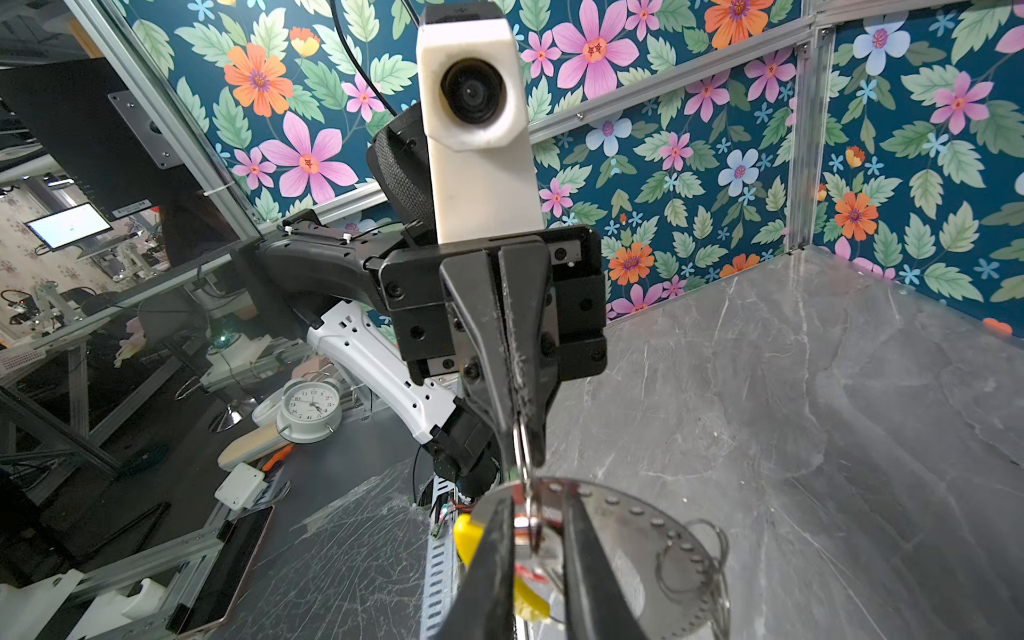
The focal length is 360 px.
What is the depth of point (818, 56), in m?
0.638
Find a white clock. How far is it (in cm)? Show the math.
Position in the image: (311, 403)
Opposite edges: (308, 381), (309, 442)
Apparent span = √((309 - 308)² + (442 - 381)²) = 61 px
Real span ≈ 11.8 cm
Depth = focal length · real span / apparent span = 360 · 11.8 / 61 = 69.6 cm
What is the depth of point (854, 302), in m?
0.616
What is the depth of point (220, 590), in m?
0.539
